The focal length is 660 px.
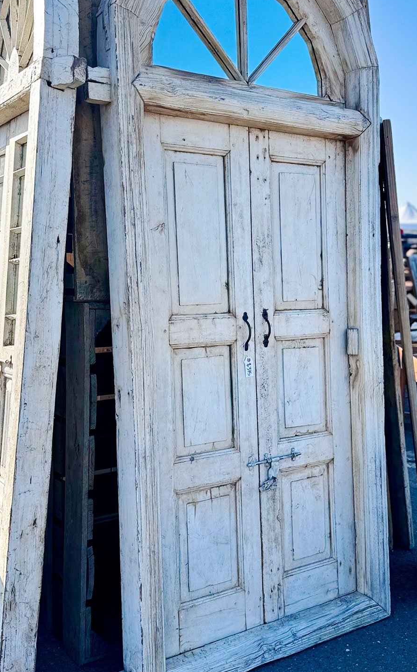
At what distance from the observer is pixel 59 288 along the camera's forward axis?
2.80 metres

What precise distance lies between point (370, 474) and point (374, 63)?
229 cm

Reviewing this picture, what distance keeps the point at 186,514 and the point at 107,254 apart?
1273 mm

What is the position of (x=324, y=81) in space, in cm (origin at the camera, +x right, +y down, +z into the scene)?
(66, -144, 363)

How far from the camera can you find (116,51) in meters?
2.78

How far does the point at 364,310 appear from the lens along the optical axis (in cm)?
362

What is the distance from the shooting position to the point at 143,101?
9.31ft

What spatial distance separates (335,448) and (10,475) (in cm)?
175

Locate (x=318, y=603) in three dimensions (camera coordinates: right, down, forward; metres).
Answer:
(0.59, 1.41, 3.57)

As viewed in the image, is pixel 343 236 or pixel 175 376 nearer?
pixel 175 376

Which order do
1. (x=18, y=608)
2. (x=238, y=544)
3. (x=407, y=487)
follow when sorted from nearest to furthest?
(x=18, y=608) → (x=238, y=544) → (x=407, y=487)

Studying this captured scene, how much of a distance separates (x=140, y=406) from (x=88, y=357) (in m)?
0.49

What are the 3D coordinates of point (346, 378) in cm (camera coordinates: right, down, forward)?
(77, 24, 368)

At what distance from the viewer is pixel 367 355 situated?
11.9 feet

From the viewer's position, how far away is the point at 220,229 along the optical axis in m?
3.18

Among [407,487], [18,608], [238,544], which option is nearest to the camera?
[18,608]

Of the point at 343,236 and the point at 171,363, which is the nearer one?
the point at 171,363

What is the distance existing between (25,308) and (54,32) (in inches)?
46.2

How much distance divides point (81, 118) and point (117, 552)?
2219 mm

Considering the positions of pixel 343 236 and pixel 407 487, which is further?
pixel 407 487

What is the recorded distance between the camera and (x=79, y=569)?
323 cm

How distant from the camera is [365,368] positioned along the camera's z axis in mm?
3621

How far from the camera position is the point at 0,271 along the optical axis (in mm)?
3164
